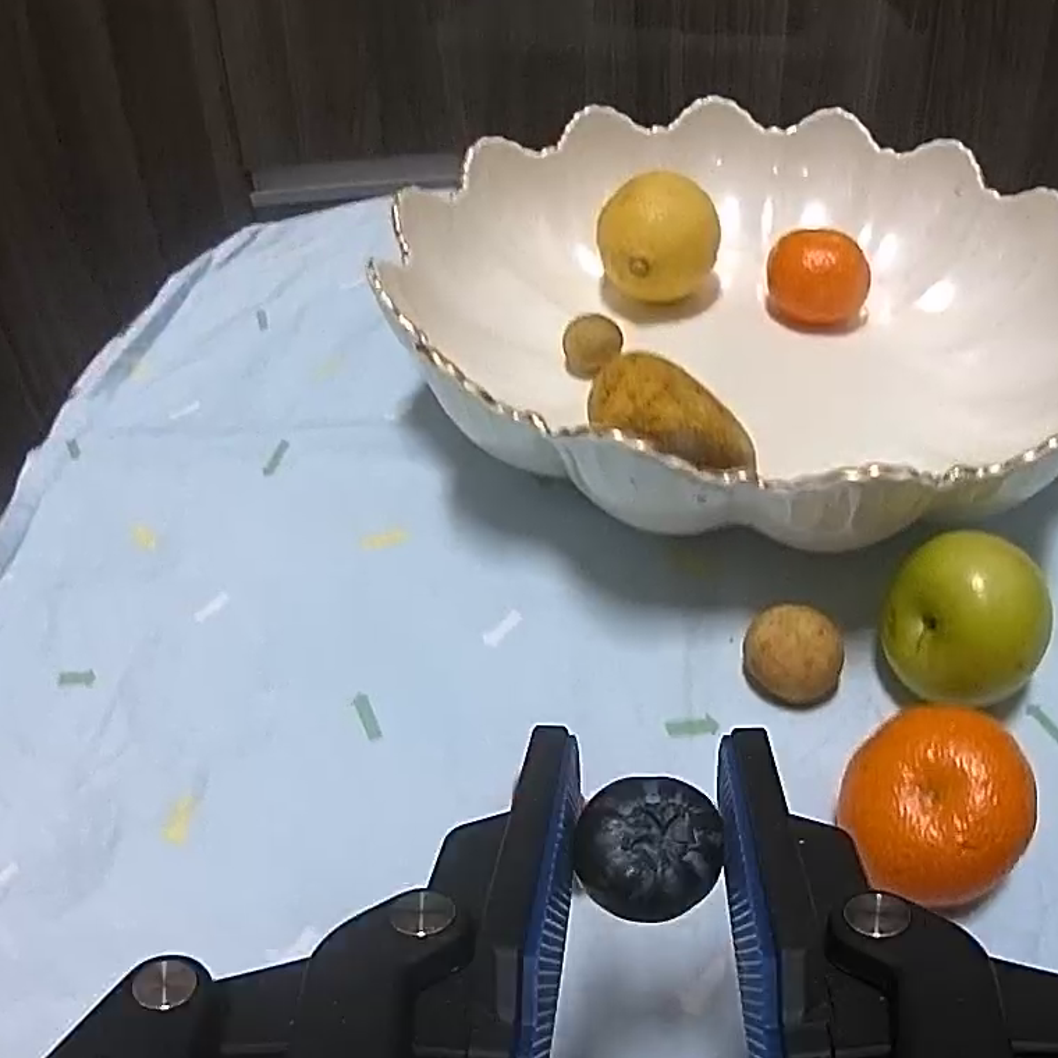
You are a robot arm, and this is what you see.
Q: how wide the small brown round fruit seen at column 792, row 649 is? Report lengths in centimeters.
A: 2.7 cm
Q: Which is further into the scene, the white scalloped bowl or the green apple?
A: The white scalloped bowl
